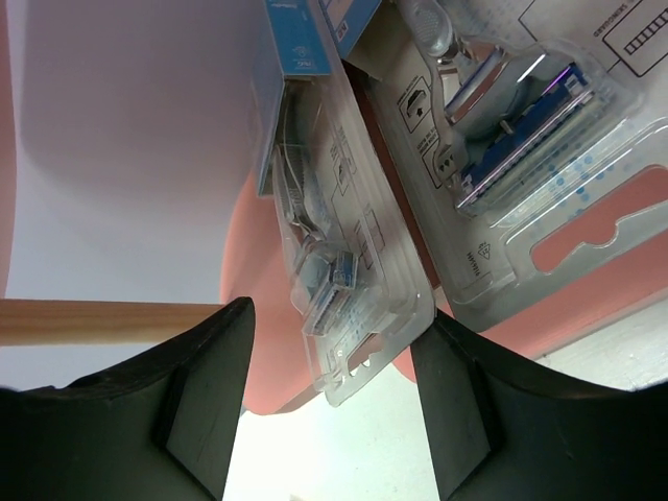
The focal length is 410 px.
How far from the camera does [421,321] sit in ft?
0.394

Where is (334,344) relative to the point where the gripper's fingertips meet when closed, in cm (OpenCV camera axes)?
(0.4, 2.1, 2.1)

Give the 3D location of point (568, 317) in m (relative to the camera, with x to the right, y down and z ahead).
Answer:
(0.153, 0.044, 0.263)

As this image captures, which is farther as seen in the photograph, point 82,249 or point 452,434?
point 82,249

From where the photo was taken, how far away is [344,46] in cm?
17.3

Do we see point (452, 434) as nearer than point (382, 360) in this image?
Yes

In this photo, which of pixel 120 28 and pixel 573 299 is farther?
pixel 573 299

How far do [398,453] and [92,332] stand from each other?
1.035ft

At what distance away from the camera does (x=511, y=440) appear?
0.060 metres

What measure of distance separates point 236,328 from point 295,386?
0.370 feet

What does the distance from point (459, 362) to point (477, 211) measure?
55mm

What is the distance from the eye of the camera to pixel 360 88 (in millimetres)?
193

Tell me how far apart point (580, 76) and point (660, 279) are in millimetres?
187

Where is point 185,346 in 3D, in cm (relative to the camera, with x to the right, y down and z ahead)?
(-3.5, 2.3, 9.7)

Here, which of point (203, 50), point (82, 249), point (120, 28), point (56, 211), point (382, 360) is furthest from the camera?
point (82, 249)

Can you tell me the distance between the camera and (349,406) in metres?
0.504

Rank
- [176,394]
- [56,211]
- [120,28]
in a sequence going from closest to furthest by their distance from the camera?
1. [176,394]
2. [120,28]
3. [56,211]

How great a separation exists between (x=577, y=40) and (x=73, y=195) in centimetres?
32.9

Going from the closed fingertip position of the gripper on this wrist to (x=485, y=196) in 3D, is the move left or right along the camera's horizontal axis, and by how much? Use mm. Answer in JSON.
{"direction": "right", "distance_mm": 48}

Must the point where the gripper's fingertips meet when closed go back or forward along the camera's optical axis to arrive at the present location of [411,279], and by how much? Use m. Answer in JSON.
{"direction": "back", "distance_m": 0.022}

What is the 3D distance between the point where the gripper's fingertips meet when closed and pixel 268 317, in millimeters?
121

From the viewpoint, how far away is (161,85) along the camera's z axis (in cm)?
26.1

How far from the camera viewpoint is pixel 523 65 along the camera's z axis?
10.7 centimetres

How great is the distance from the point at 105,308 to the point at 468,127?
0.265 m

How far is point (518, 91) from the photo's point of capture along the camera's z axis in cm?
11.0

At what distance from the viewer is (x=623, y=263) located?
0.785ft

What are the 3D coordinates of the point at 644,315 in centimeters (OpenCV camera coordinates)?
(19.4, 4.1, 25.2)
